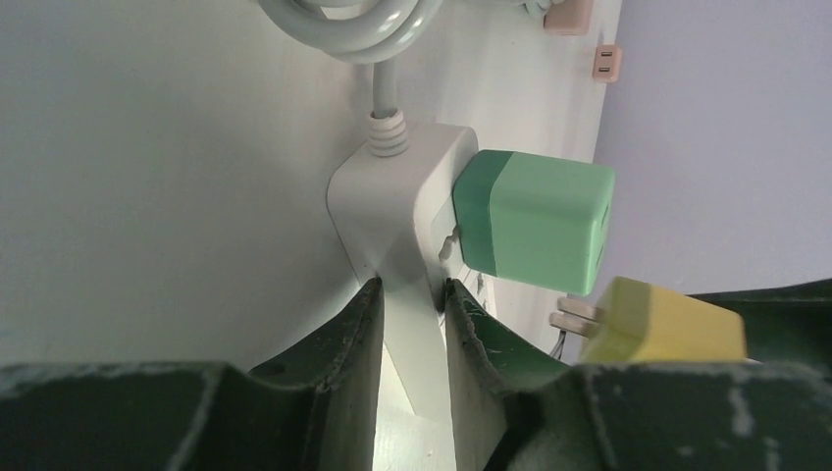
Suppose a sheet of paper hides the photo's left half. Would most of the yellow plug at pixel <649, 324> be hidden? no
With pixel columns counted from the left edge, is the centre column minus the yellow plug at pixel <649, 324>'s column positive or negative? negative
